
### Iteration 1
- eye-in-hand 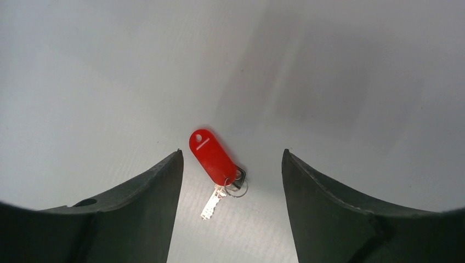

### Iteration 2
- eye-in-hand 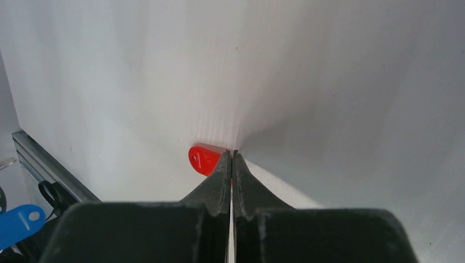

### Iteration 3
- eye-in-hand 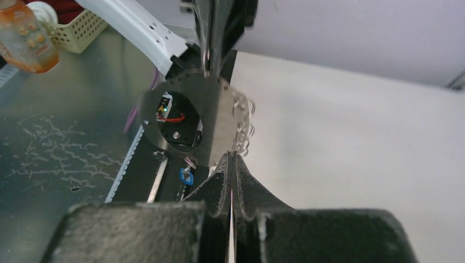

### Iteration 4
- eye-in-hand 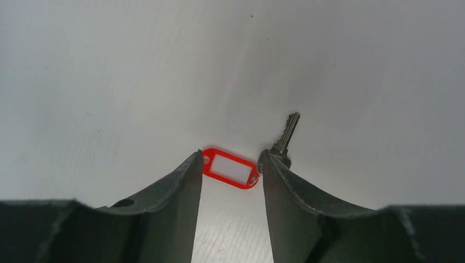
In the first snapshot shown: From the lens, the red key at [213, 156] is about 7.0 inches away.
